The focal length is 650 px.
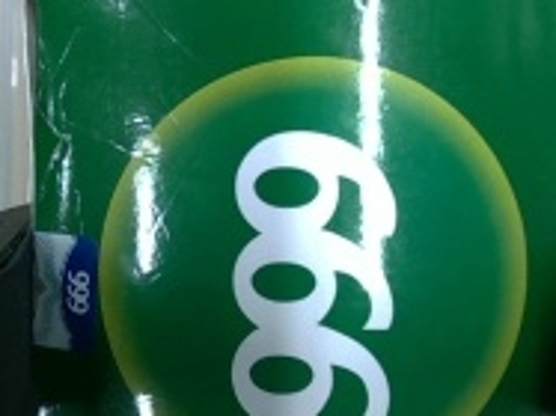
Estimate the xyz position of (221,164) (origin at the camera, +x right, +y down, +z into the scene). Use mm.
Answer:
(-7, -5, 78)

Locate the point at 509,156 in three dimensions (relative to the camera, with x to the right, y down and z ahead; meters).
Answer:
(0.029, -0.006, 0.082)

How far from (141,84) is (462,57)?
0.039m

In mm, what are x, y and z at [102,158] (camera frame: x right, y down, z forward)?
(-22, -6, 79)

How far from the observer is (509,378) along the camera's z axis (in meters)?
0.086

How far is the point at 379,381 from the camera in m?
0.083

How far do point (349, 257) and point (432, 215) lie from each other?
0.011 meters

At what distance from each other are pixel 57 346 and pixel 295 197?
1.45 inches

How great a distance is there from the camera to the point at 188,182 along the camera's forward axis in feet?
0.257

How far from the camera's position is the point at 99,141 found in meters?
0.079

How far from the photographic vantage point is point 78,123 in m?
0.079

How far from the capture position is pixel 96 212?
0.080 meters

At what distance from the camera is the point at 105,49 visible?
0.077m

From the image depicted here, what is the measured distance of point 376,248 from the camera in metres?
0.080

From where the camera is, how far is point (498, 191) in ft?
0.268

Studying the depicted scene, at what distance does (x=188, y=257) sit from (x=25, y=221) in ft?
0.081

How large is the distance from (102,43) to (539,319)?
66mm
